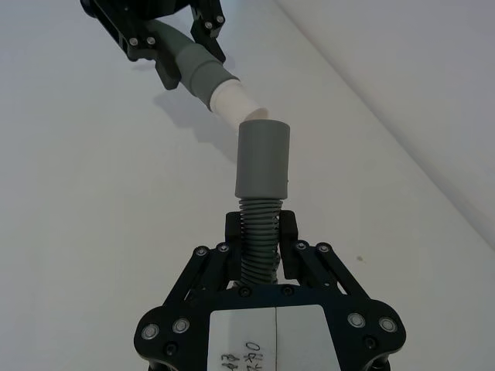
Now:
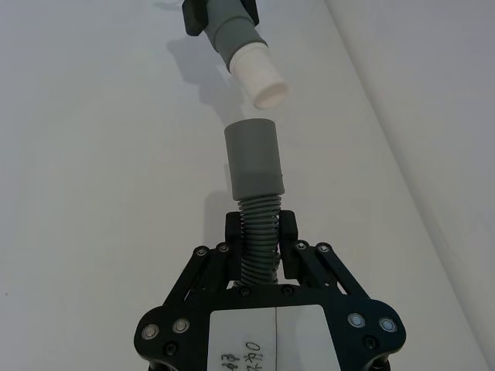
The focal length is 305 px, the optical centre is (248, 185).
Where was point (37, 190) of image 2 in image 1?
[47, 275]
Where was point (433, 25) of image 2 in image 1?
[383, 14]
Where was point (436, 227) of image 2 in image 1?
[448, 202]
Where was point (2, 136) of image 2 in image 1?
[6, 233]
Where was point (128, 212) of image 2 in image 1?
[137, 272]
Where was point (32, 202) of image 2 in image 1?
[45, 287]
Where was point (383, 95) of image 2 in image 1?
[358, 90]
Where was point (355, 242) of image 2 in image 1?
[369, 240]
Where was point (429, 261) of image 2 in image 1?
[451, 238]
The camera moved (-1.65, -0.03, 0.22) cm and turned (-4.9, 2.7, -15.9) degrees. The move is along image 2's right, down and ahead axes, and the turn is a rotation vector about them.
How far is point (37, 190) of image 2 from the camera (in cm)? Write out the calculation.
Match in image 1: (47, 275)
Lens distortion: small
Corrected for the turn = (47, 275) rotated by (4.9, -2.7, 15.9) degrees = (15, 189)
Parallax in x = 15 − 37 = -22 px
Pixels from centre = 15 − 248 = -233 px
Depth = (focal length × move right − pixels from centre × move ahead) / parallax = (305 × (-1.65) − (-233) × 0.22) / (-22) = (-503.25 − (-51.26)) / (-22) = -451.99 / (-22) = 20.5 cm
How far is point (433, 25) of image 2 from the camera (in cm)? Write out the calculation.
Match in image 1: (383, 14)
Lens distortion: small
Corrected for the turn = (383, 14) rotated by (4.9, -2.7, 15.9) degrees = (418, 27)
Parallax in x = 418 − 433 = -15 px
Pixels from centre = 418 − 248 = 170 px
Depth = (focal length × move right − pixels from centre × move ahead) / parallax = (305 × (-1.65) − 170 × 0.22) / (-15) = (-503.25 − 37.4) / (-15) = -540.65 / (-15) = 36.0 cm
